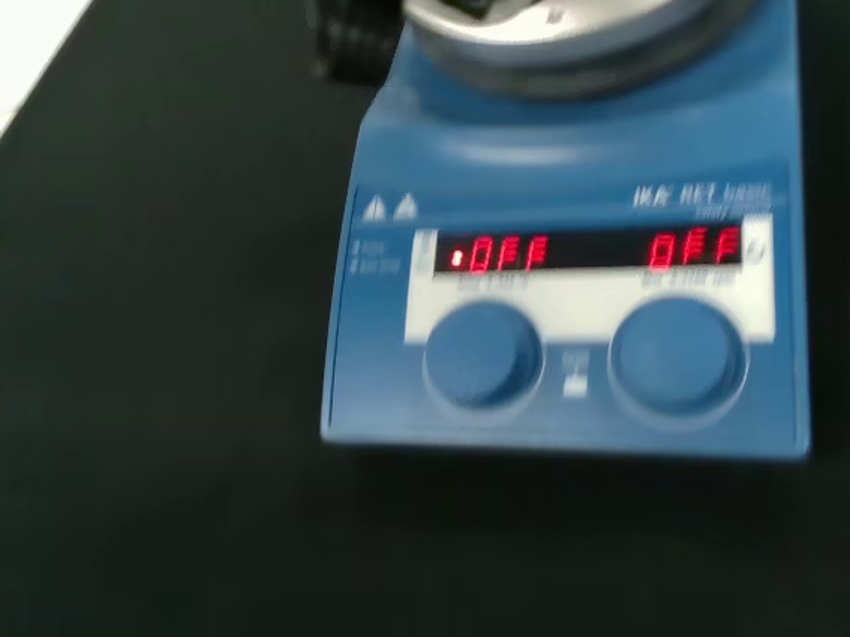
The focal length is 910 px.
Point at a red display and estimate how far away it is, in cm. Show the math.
Pixel: (664, 248)
Opposite edges: (436, 256), (739, 245)
Apparent size = √((739 - 436)² + (256 - 245)²) = 303 px
True size ≈ 10.1 cm
Distance = focal length · true size / apparent size = 910 · 10.1 / 303 = 30.3 cm
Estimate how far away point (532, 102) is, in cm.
33.5
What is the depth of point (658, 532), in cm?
28.2
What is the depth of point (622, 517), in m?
0.287
